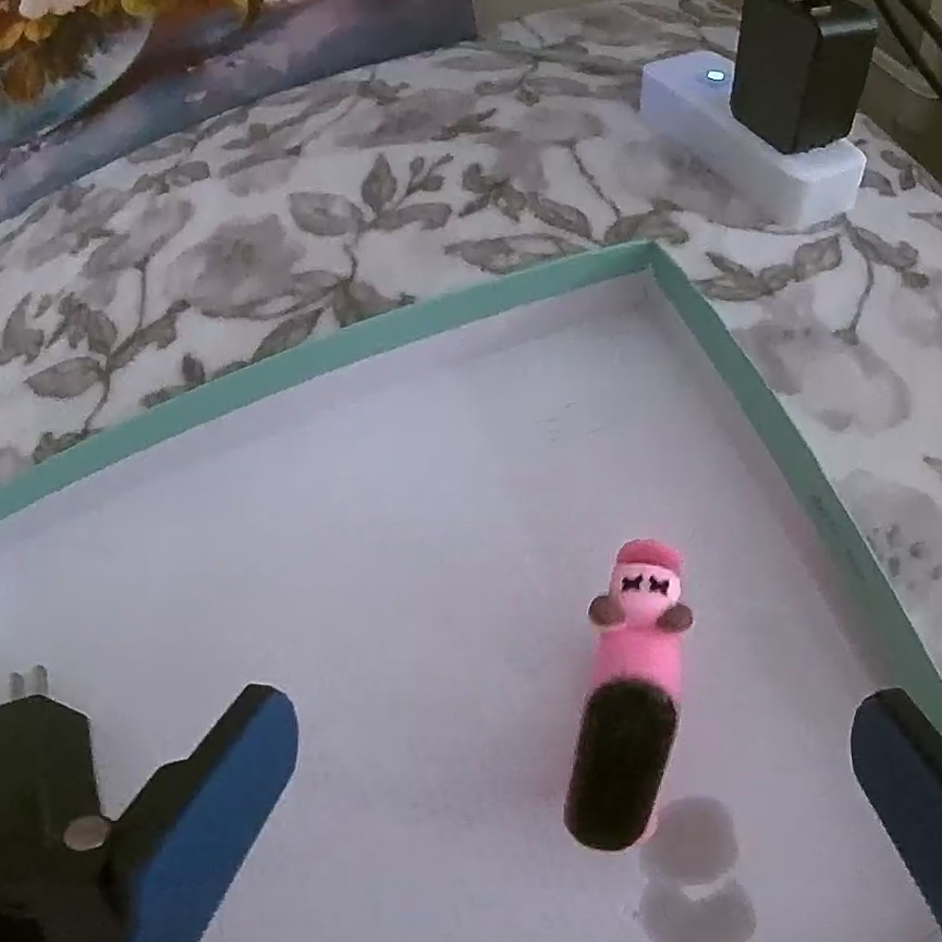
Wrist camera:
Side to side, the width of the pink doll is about 0.017 metres.
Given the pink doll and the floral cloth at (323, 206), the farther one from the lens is the floral cloth.
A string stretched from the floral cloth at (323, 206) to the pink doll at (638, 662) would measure 0.257 metres.
